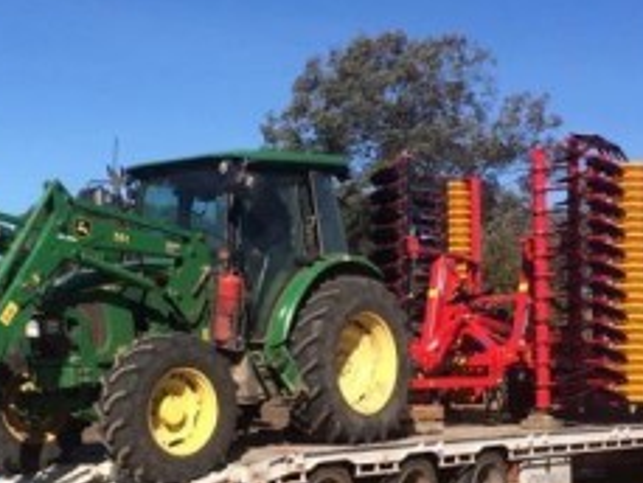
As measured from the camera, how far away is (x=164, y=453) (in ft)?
29.1

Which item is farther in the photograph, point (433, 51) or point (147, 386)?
point (433, 51)

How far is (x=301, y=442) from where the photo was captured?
1089cm

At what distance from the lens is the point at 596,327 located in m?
14.3

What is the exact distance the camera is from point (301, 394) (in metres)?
10.3

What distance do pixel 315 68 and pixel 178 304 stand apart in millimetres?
20830

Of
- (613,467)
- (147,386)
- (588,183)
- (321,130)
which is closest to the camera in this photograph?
(147,386)

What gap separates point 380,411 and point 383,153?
18757 mm

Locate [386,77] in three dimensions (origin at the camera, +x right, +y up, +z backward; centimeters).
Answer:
(144, 364, -2945)

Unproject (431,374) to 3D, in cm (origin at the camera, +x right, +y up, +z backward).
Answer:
(109, -133, -1306)

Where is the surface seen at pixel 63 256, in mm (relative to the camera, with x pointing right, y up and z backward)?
(-1733, -105, -8802)

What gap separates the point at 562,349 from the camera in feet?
46.7

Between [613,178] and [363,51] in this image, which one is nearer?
[613,178]

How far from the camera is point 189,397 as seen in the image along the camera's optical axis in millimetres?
9287

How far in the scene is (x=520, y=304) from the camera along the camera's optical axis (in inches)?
548

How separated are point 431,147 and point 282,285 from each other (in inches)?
755

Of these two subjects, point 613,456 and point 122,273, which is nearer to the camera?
point 122,273

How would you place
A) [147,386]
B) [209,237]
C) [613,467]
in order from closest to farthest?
[147,386] → [209,237] → [613,467]

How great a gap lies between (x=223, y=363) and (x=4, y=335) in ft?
5.70

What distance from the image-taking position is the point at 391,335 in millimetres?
11125

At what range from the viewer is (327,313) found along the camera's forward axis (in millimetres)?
10321

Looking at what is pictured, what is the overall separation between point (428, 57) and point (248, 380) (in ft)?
67.3

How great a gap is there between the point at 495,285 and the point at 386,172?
5694 mm
